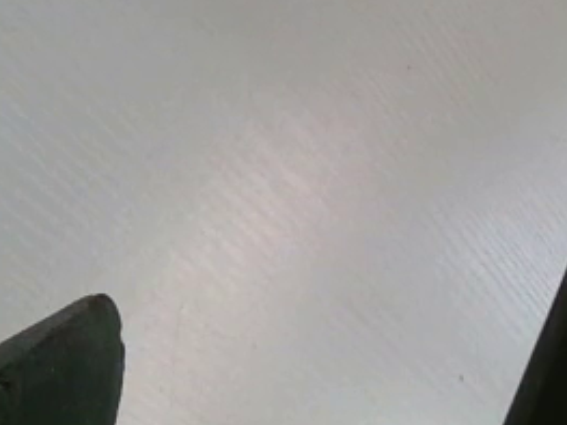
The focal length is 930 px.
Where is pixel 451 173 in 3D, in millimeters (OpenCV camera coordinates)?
(65, -15, 354)

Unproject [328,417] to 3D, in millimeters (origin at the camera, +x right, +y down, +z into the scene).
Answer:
(16, 67, 306)

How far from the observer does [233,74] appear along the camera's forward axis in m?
0.293

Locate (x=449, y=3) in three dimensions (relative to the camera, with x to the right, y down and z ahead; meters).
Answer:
(0.066, -0.082, 0.360)

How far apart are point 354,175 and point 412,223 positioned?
0.032 m

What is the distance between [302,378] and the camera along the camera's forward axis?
0.300m

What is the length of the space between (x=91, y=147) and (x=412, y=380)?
14.3cm

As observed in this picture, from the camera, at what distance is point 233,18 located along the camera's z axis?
295 mm

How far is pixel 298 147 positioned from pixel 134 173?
0.201ft

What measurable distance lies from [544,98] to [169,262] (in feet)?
0.660

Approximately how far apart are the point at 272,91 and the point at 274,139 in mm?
15

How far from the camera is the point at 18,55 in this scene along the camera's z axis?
25.1 cm

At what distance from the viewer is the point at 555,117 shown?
0.400 meters

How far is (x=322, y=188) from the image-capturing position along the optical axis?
312 mm

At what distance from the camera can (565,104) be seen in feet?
1.331

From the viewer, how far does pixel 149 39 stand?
276 mm

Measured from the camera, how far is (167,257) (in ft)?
0.896
